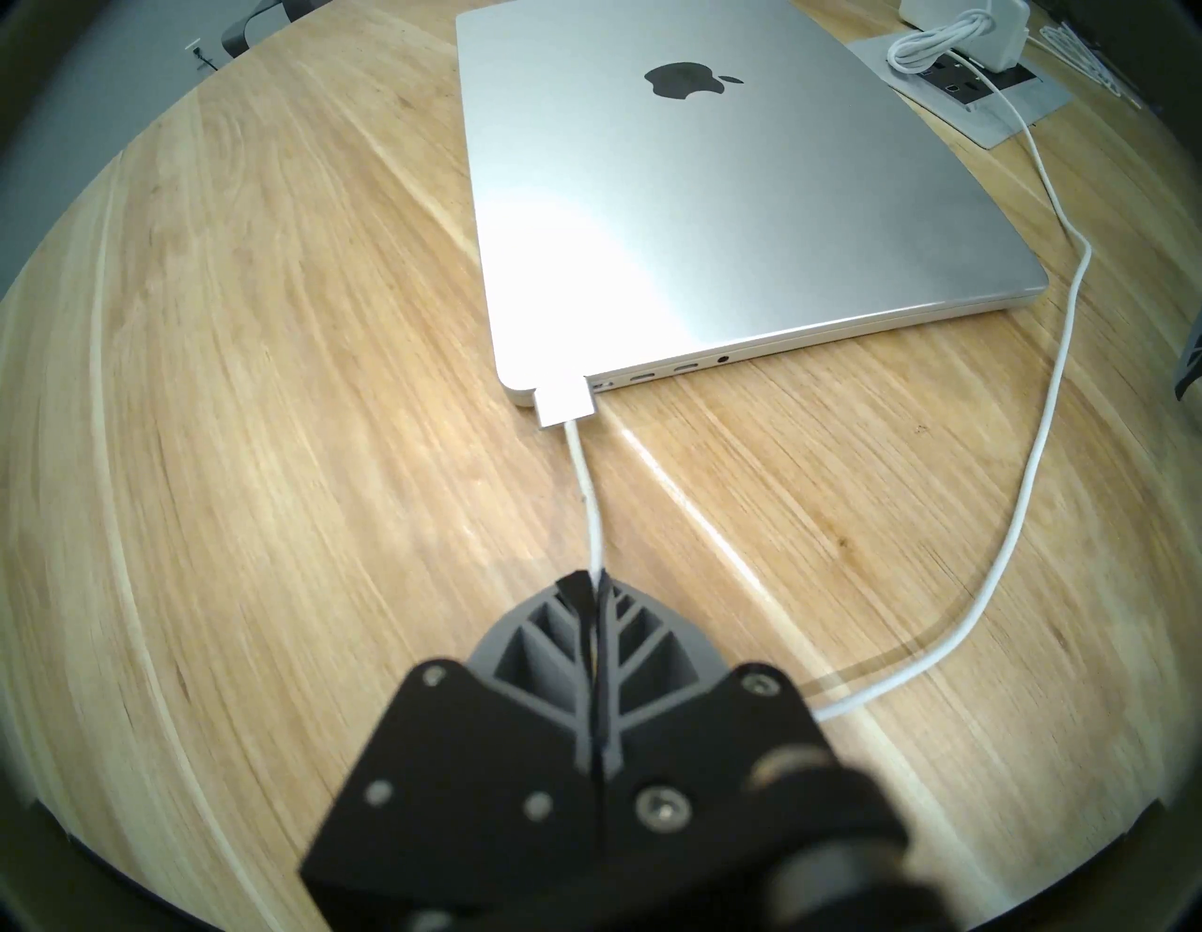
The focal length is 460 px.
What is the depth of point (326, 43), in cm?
29.9
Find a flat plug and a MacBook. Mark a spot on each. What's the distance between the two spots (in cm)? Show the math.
Flat plug: pixel (563, 407), depth ≈ 14.0 cm
MacBook: pixel (681, 215), depth ≈ 16.5 cm
Difference in the image plane ≈ 8.6 cm
Depth difference = 16.5 - 14.0 = 2.5 cm
Total distance = √(difference in the image plane² + depth difference²) = √(8.6² + 2.5²) = 9.0 cm
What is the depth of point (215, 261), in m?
0.20
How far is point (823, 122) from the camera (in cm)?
18.2
